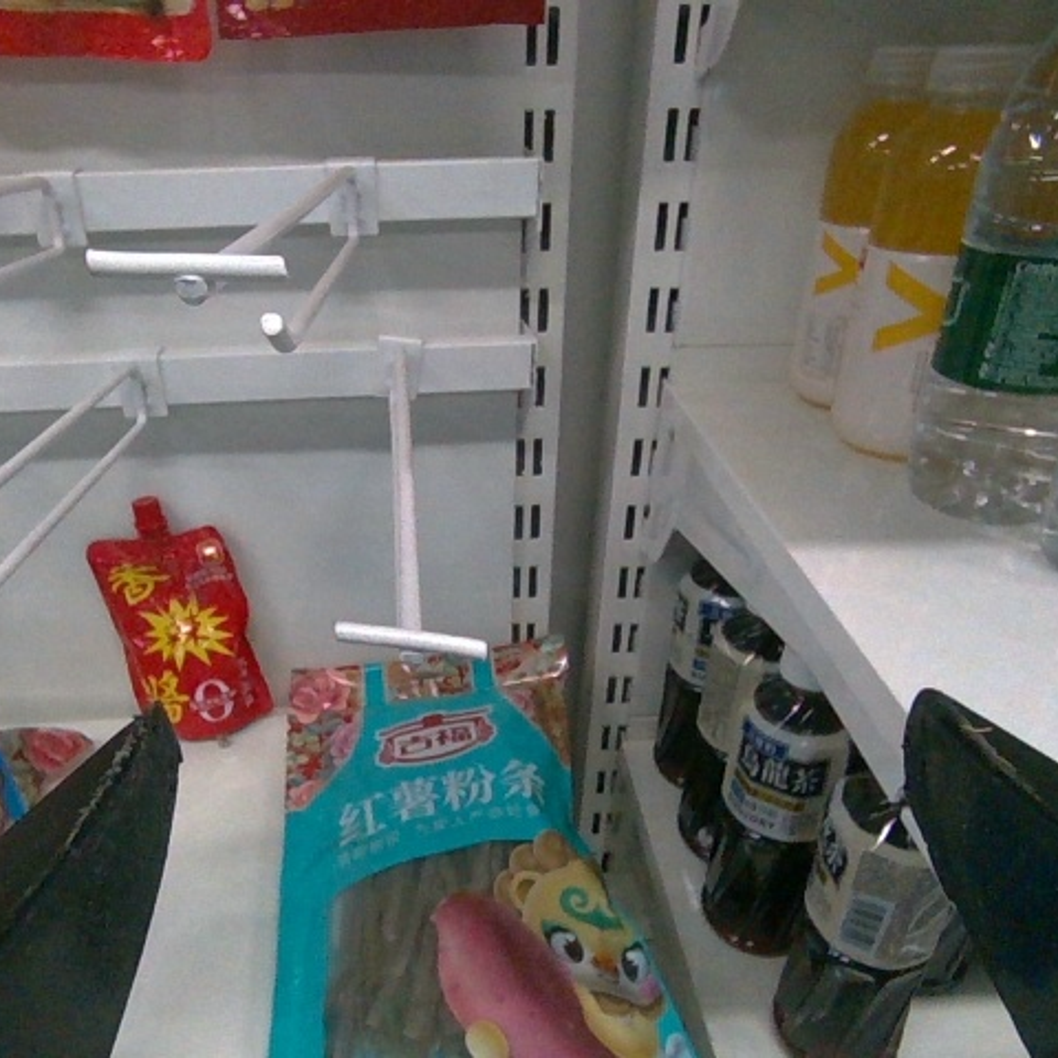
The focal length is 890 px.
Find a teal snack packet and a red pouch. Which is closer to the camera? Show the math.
Teal snack packet: pixel (450, 882), depth ~ 46.1 cm
Red pouch: pixel (177, 642), depth ~ 59.8 cm
Comparison: 46.1 < 59.8
Closer: teal snack packet
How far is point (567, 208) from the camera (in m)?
0.514
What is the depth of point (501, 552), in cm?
62.0
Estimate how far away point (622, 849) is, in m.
0.677
